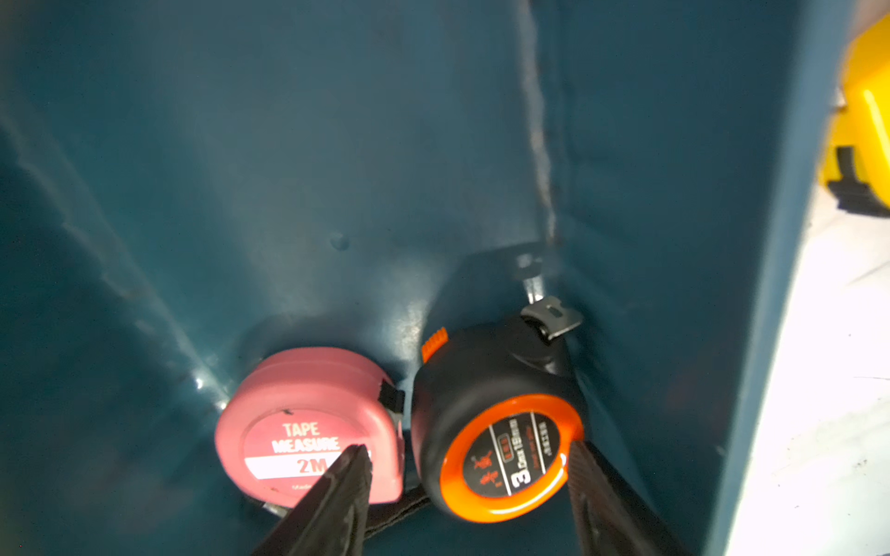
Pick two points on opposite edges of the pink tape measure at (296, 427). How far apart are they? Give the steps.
Actual size ~ 5.8 cm
Edges: (217, 428), (400, 426)
Apparent size = sqrt((400 - 217)**2 + (428 - 426)**2) = 183 px
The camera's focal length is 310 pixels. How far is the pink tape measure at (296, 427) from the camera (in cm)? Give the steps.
Depth = focal length * actual size / apparent size = 310 * 5.8 / 183 = 9.8 cm
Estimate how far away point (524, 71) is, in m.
0.083
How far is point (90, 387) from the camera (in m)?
0.089
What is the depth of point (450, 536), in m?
0.124
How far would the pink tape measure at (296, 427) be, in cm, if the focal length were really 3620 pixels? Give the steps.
Depth = focal length * actual size / apparent size = 3620 * 5.8 / 183 = 114.7 cm
